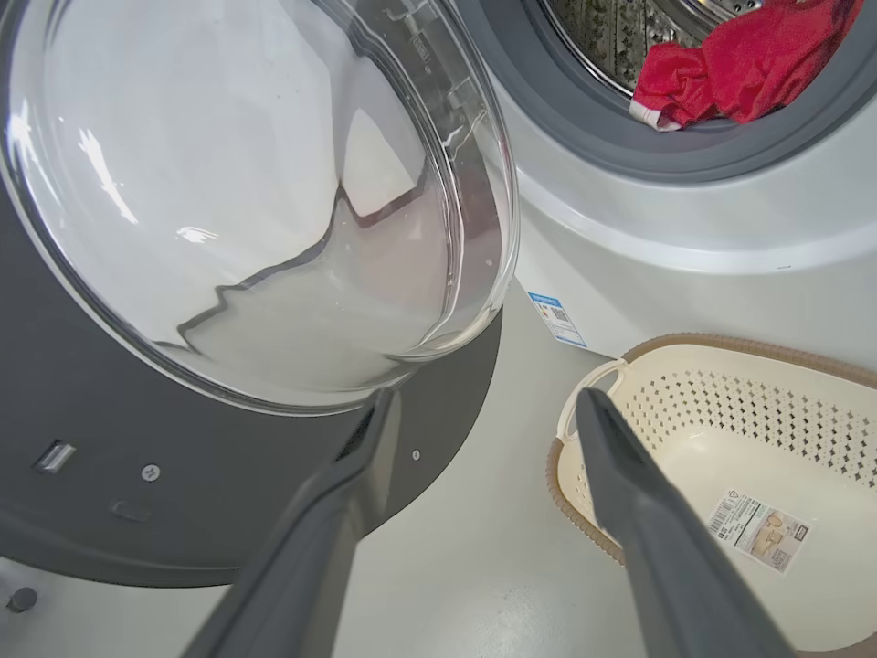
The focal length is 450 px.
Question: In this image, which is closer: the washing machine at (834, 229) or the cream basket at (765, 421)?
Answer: The washing machine is closest.

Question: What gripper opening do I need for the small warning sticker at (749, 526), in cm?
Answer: The small warning sticker at (749, 526): about 5.6 centimeters.

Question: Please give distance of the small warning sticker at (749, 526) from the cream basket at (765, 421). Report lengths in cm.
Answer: 11.2 centimeters

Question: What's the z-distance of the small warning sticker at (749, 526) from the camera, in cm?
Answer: About 45.1 centimeters.

